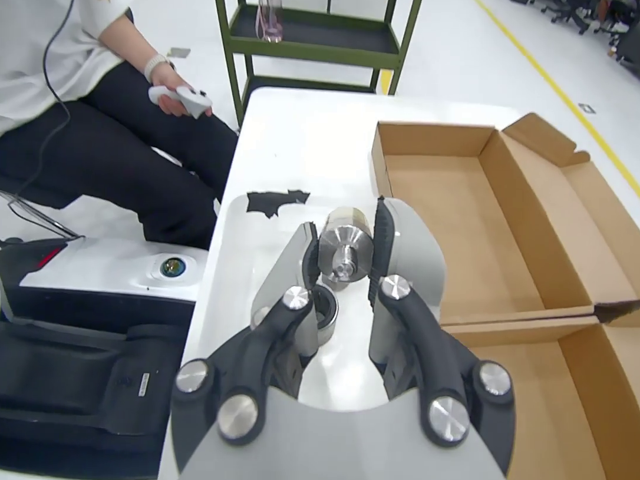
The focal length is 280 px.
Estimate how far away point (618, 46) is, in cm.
234.9
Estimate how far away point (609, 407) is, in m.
0.272
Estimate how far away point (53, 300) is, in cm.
52.8
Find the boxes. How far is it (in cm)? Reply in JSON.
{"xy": [459, 207], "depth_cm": 44.9}
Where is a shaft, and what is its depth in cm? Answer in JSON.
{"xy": [343, 256], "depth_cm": 10.9}
